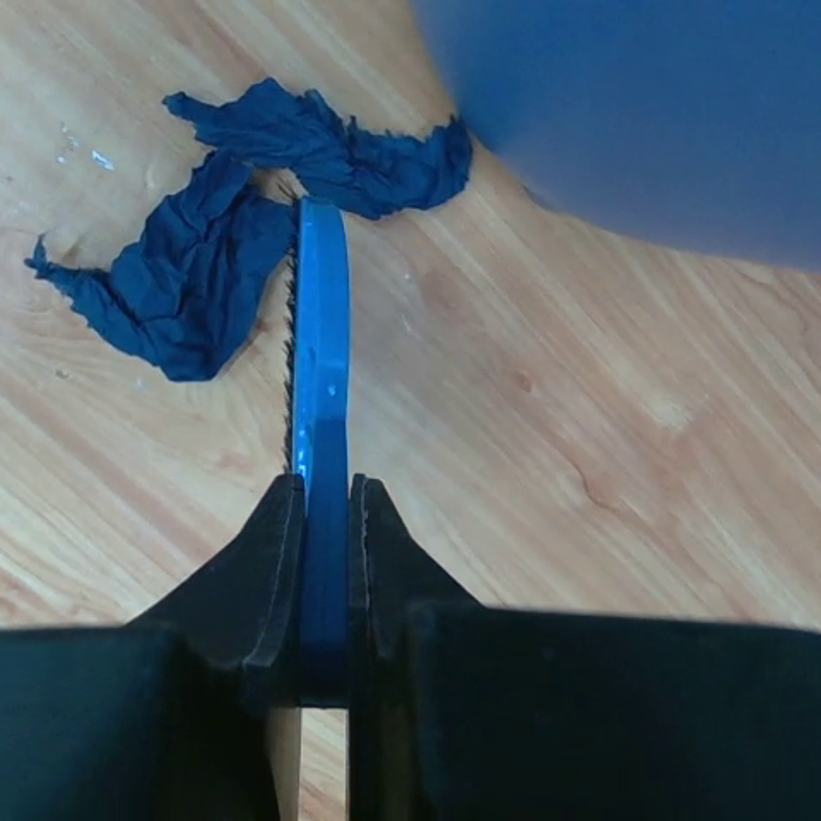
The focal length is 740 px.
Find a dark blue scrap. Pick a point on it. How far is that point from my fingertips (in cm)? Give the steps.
Where the fingertips would meet: at (293, 495), depth ≈ 14.9 cm
Dark blue scrap: at (377, 171), depth ≈ 24.8 cm
Forward = object depth - fingertip depth = 24.8 - 14.9 = 9.9 cm
Right of the fingertips ≈ 2.4 cm
Down from the fingertips ≈ -9.7 cm
Straight-line distance = √(forward² + right² + down²) = √(9.9² + 2.4² + (-9.7)²) = 14.1 cm
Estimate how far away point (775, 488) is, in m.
0.317
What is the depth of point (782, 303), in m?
0.296
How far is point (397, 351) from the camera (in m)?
0.280
